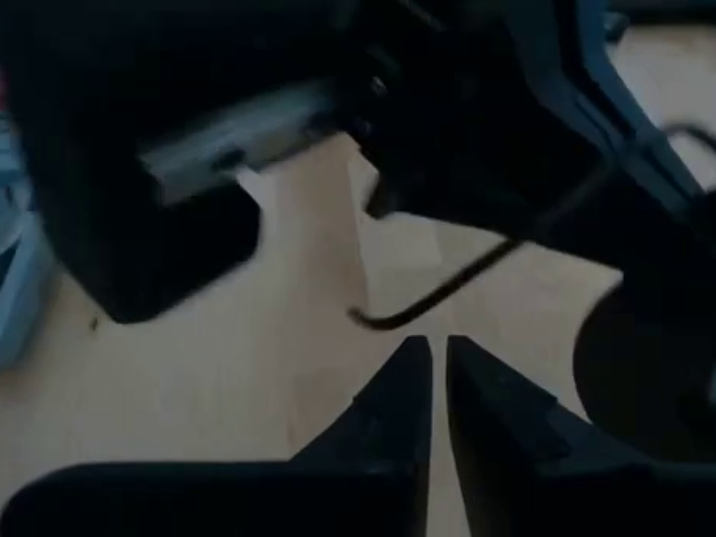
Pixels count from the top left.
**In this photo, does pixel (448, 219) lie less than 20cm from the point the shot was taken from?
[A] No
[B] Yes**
B

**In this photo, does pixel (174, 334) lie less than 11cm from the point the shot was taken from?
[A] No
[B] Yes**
A

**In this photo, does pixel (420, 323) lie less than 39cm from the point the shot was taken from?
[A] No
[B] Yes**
B

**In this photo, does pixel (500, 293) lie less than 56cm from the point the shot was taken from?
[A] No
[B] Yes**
B

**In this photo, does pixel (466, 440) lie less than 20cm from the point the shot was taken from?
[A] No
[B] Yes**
B

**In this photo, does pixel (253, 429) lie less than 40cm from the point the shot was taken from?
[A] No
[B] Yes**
B

